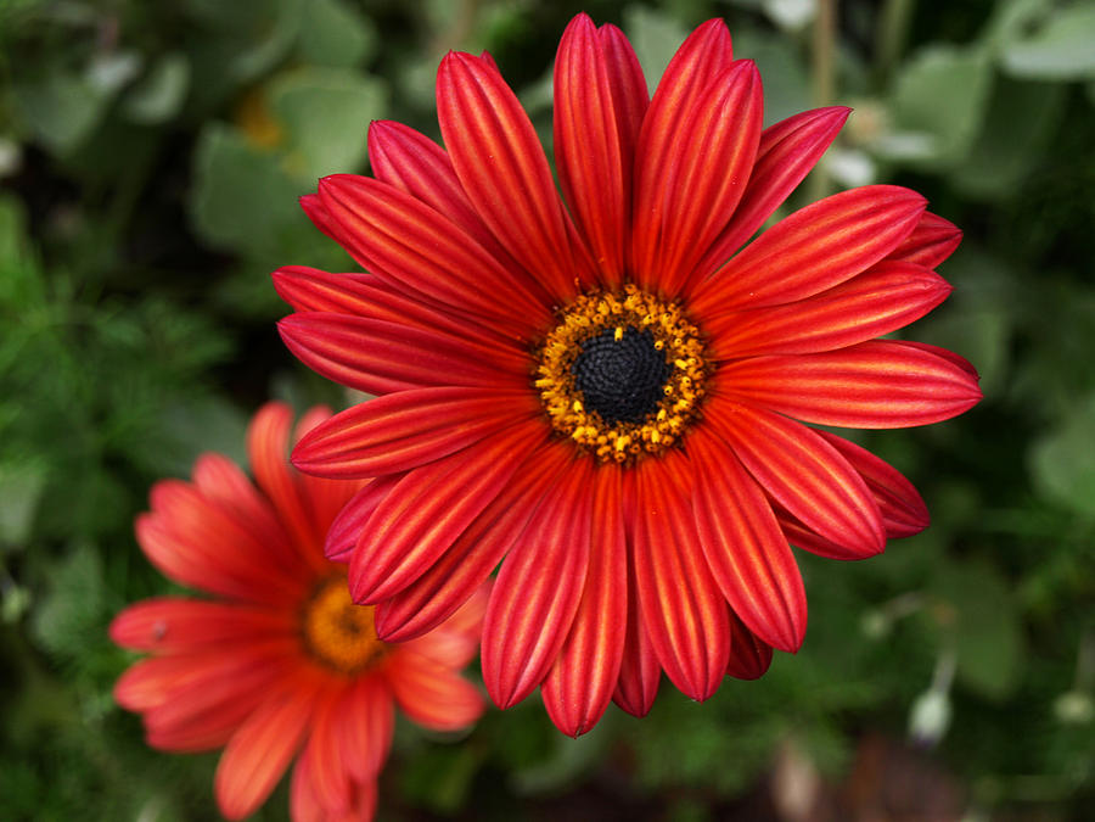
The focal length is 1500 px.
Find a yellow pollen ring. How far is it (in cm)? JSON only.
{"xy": [617, 322], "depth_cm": 17.8}
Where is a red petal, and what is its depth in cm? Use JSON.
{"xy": [595, 620], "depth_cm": 15.6}
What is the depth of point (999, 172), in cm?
22.8
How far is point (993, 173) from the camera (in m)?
0.229
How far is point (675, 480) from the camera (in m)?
0.168
